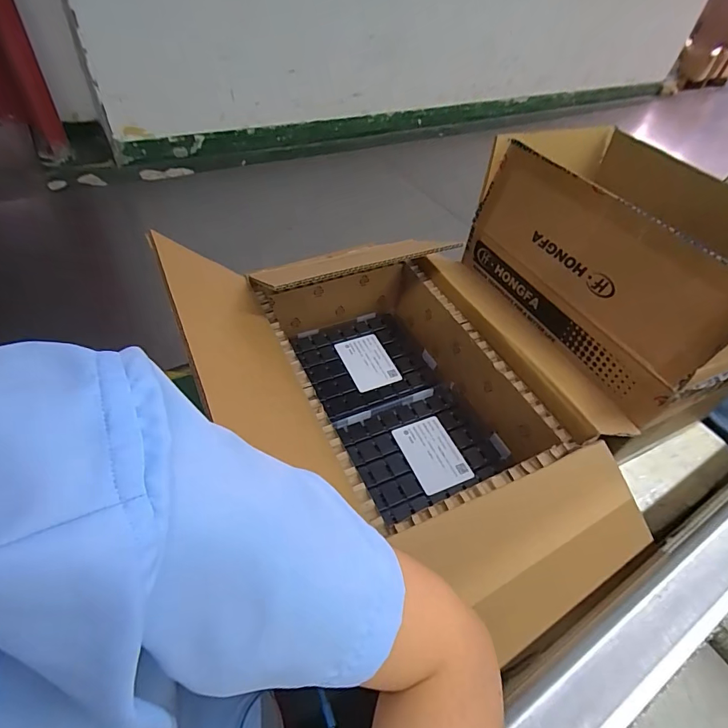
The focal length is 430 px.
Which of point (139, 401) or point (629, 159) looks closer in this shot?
point (139, 401)

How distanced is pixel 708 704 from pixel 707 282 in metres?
0.394

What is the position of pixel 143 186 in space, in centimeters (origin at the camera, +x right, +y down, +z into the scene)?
(-116.5, -93.8, 227.9)

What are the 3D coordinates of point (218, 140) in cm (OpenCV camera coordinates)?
(-82.8, -127.4, 245.5)

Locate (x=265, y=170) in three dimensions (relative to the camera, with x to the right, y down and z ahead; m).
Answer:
(-0.565, -1.112, 2.469)

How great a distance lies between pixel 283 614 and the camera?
17.5 centimetres

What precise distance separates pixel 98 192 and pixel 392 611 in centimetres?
265.1

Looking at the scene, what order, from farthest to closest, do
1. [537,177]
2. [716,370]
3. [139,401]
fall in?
1. [537,177]
2. [716,370]
3. [139,401]

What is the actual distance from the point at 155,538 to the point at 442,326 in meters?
0.561

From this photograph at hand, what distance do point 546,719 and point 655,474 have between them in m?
0.529

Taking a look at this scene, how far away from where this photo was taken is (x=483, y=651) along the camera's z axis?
24.1 centimetres

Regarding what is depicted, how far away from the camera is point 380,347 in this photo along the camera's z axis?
690 millimetres

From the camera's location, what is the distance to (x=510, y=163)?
65.0 centimetres

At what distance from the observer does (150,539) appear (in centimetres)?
13.5

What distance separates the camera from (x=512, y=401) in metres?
0.548

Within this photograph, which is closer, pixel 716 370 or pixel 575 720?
pixel 575 720

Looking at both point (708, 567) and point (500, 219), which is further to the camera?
point (500, 219)

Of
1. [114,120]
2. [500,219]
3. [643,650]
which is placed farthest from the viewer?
[114,120]

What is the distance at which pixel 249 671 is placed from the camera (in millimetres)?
179

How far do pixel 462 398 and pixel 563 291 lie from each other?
8.09 inches

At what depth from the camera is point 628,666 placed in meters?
0.287

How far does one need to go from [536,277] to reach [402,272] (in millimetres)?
202

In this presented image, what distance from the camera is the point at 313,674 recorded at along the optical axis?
19.6 cm
